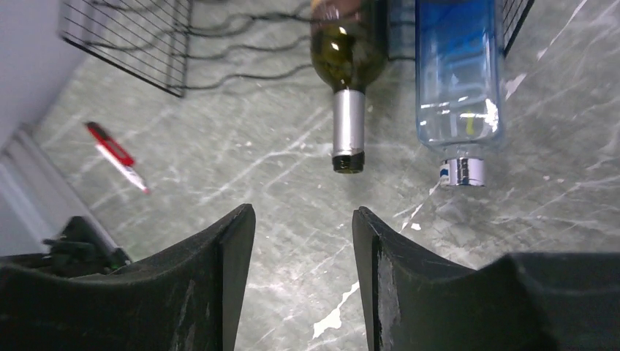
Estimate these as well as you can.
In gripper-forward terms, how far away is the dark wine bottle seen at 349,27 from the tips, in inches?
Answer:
7.4 in.
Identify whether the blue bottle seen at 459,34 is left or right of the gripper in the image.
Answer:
Right.
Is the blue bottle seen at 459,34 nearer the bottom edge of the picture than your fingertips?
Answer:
No.
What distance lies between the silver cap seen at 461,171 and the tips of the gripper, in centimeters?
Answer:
15.0 cm.
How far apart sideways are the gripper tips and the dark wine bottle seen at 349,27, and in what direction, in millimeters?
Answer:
34 mm to the right.
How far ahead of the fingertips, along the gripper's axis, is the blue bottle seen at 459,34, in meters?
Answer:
0.163 m.
